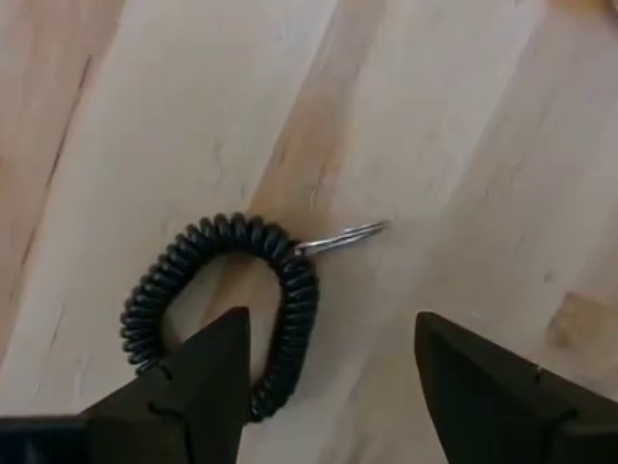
forward gap from fingertips along the gripper's pointing direction to the black spring keychain:
0.7 centimetres
wrist frame vert delta from the tool axis to the black spring keychain:
up by 2.2 centimetres
side shift to align with the black spring keychain:
left by 2.5 centimetres
